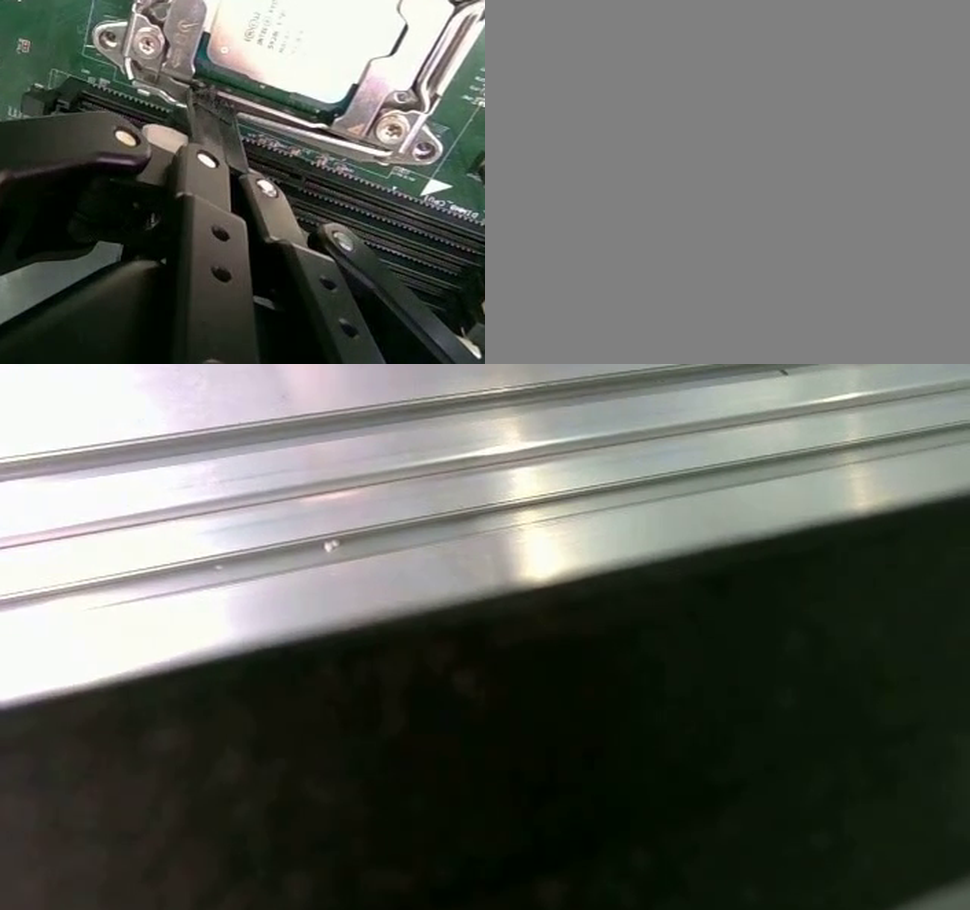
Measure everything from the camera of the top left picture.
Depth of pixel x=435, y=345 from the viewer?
105 mm.
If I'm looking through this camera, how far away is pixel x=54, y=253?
104 mm.
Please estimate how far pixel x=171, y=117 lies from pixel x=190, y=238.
74 mm.
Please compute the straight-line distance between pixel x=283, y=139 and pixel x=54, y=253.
80 mm.
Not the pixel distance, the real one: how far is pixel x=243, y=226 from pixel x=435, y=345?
40 mm.
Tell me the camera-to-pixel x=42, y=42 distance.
153 mm.
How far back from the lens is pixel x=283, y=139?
162 mm.
